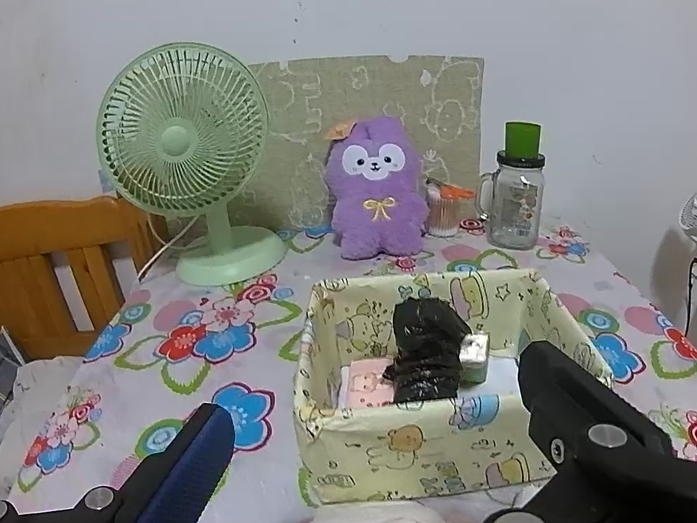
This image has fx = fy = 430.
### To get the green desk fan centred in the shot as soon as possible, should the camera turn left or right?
left

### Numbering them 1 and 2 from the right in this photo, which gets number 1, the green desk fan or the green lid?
the green lid

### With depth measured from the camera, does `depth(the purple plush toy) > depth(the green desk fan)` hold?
yes

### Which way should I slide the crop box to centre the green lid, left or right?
right

